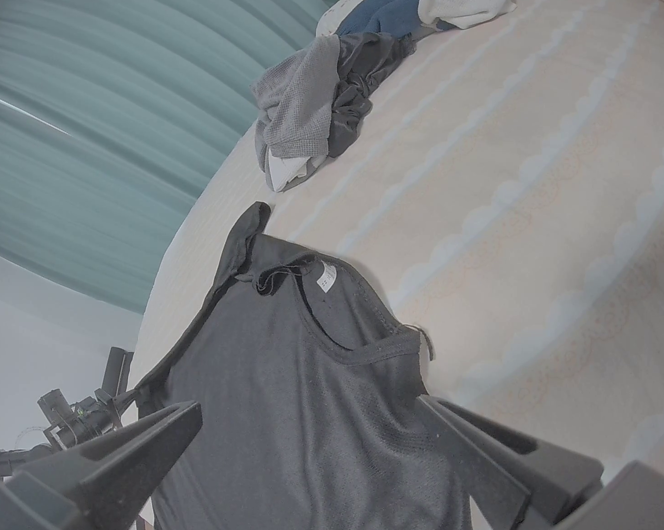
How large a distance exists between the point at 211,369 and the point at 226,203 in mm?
478

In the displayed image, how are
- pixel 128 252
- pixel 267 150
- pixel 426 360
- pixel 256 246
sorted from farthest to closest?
pixel 128 252
pixel 267 150
pixel 256 246
pixel 426 360

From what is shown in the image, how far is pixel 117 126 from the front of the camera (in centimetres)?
98.3

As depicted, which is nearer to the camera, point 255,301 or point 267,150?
point 255,301

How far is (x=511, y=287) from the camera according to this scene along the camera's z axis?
0.380ft

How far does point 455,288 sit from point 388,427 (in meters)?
0.092

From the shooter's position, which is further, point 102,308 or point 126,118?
point 102,308

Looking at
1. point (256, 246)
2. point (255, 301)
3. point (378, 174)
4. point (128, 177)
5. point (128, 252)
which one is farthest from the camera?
point (128, 252)

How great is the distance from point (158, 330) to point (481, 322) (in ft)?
2.809

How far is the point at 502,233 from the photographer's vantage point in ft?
0.429

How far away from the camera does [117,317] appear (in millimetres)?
1854

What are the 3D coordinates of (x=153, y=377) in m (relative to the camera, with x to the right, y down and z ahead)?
(-0.368, 0.231, 0.371)

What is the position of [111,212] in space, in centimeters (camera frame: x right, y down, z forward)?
(-164.5, -44.6, 130.4)

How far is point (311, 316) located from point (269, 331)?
0.192 ft

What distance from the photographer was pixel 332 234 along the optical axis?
0.238m

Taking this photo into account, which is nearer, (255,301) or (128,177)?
(255,301)

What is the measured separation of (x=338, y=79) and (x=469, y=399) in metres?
0.399

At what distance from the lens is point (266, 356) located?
0.217 meters

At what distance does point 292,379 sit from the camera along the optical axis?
0.184 metres

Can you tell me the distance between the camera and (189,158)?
1.308 m

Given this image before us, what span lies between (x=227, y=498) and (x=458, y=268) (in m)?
0.299

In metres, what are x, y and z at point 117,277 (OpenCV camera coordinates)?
(-2.030, 0.082, 1.696)

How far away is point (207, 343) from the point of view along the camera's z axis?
12.84 inches
